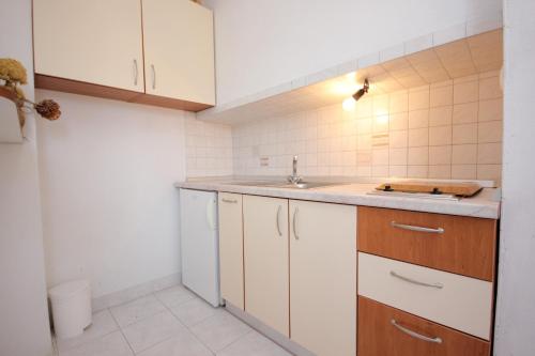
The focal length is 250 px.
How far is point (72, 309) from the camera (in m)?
1.451
